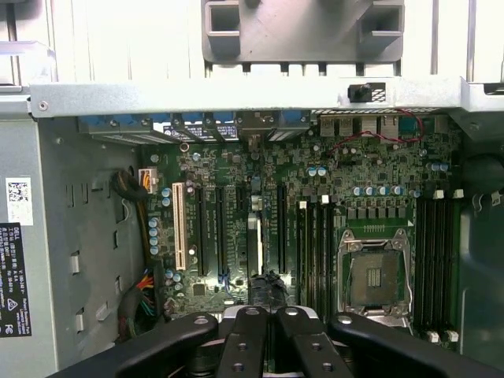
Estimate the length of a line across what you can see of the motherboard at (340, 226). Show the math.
Real size ≈ 31.3 cm
Endpoints: (148, 222), (456, 229)
Size in pixels = √((456 - 148)² + (229 - 222)²) = 308 px
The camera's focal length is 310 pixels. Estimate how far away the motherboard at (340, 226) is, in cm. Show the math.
Distance = focal length · real size / size in pixels = 310 · 31.3 / 308 = 31.5 cm
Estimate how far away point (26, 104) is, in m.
0.16
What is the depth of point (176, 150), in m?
0.31
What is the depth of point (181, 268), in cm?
30.2
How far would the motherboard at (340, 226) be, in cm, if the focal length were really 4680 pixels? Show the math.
Distance = focal length · real size / size in pixels = 4680 · 31.3 / 308 = 475.6 cm
